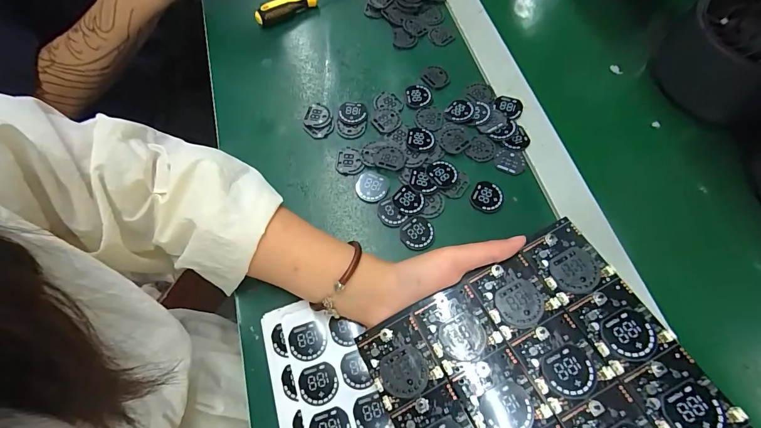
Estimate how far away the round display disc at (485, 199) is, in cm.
34.8
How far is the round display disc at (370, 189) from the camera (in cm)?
35.3
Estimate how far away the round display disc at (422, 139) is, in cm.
37.4
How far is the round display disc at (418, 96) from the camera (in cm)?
39.7
